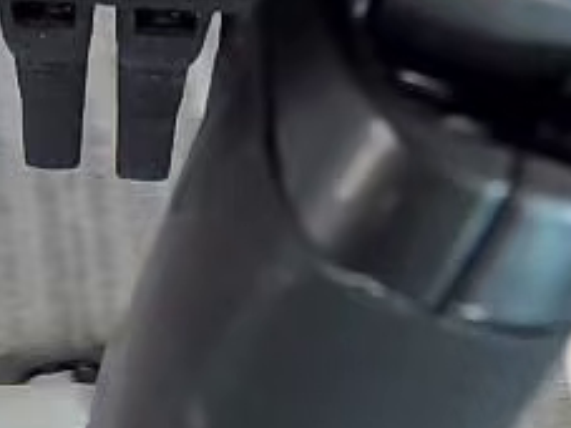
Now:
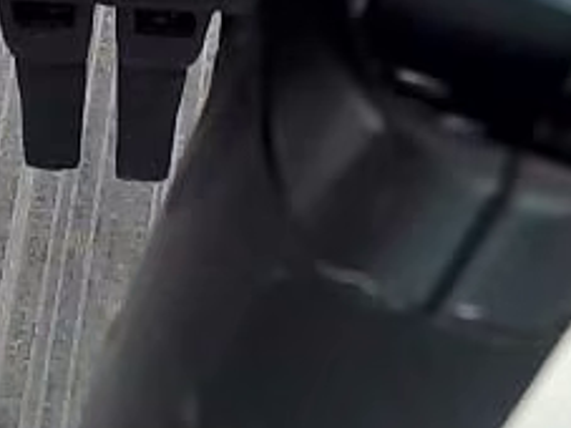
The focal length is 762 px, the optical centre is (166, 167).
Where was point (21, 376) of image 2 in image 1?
hidden
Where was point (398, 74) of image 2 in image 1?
on the gripper
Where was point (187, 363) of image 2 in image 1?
on the gripper
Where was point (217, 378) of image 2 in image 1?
on the gripper
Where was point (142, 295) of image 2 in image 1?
on the gripper
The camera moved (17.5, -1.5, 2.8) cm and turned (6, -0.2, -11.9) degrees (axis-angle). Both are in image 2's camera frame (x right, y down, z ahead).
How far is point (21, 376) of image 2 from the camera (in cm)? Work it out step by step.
In image 1: hidden, so can't triangulate
Estimated depth ≈ 59.6 cm
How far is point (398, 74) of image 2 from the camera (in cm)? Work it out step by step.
In image 1: it moves with the camera, so can't triangulate
Estimated depth ≈ 5.5 cm
